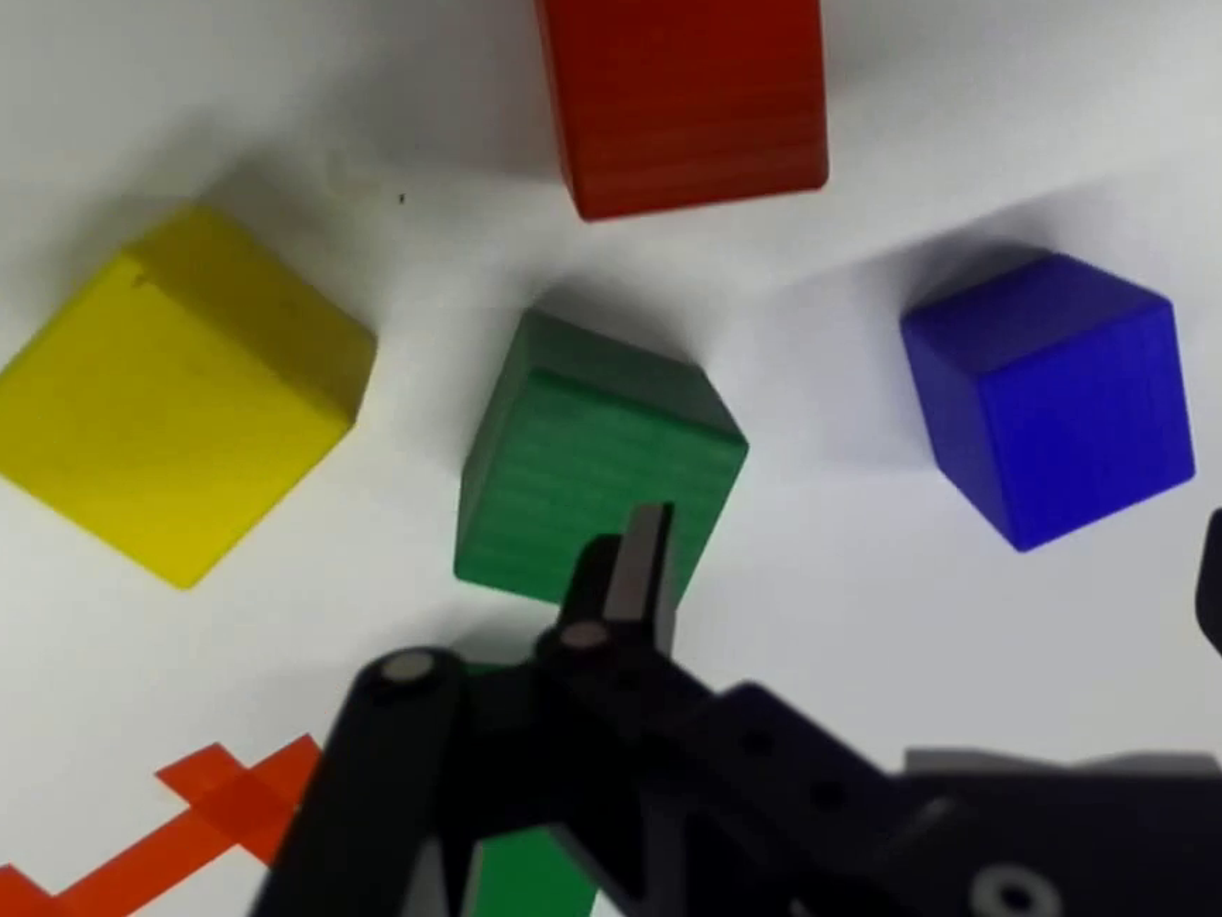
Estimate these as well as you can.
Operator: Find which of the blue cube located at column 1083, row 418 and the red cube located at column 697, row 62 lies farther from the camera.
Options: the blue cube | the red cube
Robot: the blue cube
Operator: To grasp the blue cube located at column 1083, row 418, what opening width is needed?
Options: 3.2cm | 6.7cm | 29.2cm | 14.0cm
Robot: 6.7cm
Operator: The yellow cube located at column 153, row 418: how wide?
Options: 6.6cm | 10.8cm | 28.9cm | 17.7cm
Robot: 6.6cm
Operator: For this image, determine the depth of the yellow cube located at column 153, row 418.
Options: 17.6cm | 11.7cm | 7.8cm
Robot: 17.6cm
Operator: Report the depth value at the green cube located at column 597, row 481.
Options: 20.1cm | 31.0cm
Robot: 20.1cm
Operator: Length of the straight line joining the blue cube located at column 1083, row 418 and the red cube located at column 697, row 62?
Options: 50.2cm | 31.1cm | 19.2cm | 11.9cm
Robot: 11.9cm
